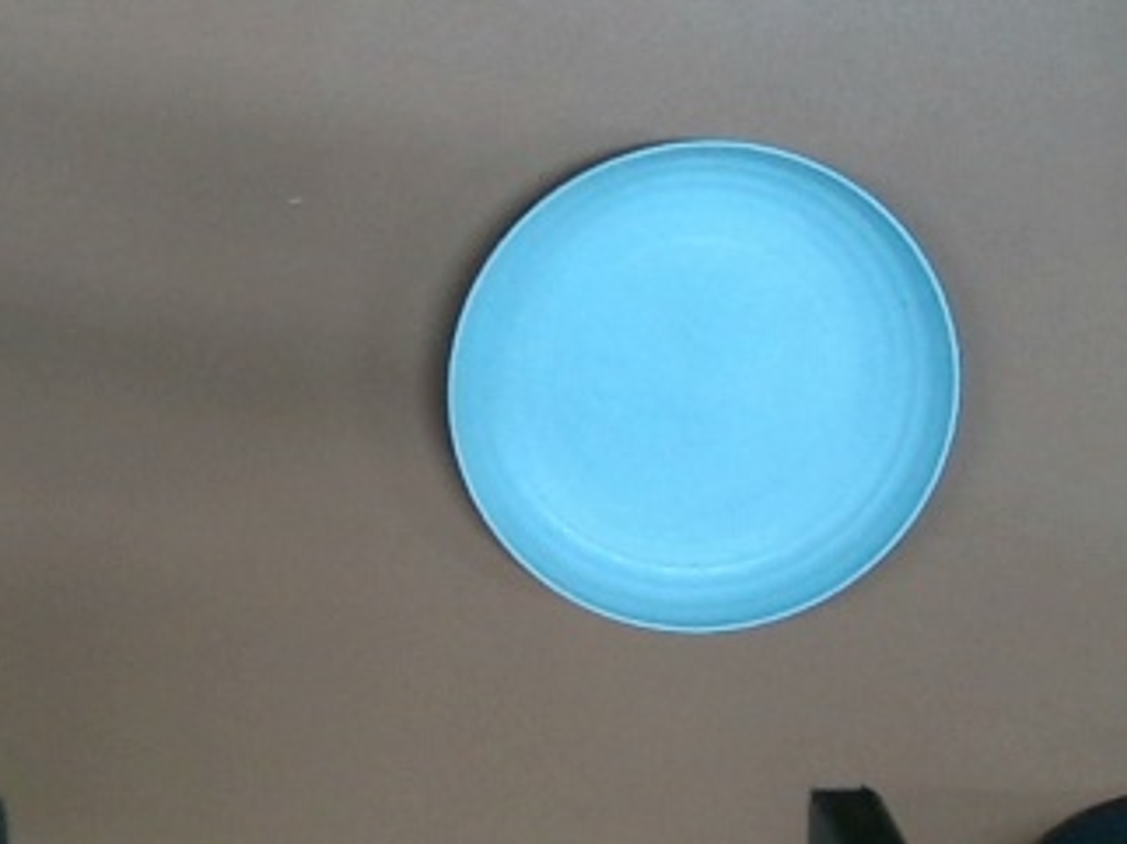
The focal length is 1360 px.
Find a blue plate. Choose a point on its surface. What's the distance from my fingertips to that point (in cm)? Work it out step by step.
Where the fingertips would meet: pixel (416, 810), depth ≈ 16.4 cm
Blue plate: pixel (701, 362), depth ≈ 55.0 cm
Forward = object depth − fingertip depth = 55.0 − 16.4 = 38.6 cm
Right of the fingertips ≈ 9.0 cm
Down from the fingertips ≈ -4.1 cm
Straight-line distance = √(forward² + right² + down²) = √(38.6² + 9.0² + (-4.1)²) = 39.8 cm
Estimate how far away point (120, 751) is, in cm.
59.5
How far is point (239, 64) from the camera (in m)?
0.530
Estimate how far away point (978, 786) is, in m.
0.594
